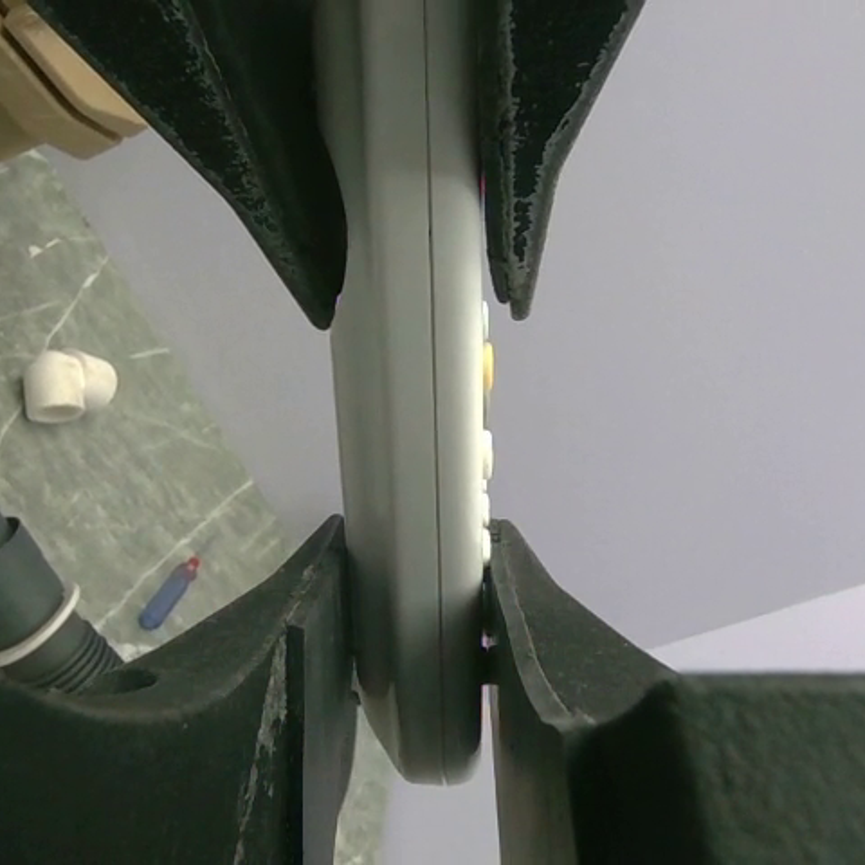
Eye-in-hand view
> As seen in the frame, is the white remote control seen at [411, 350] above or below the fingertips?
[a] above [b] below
[a]
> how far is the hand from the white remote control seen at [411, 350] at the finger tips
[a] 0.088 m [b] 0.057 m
[b]
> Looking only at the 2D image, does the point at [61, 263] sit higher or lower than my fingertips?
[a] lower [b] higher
[b]
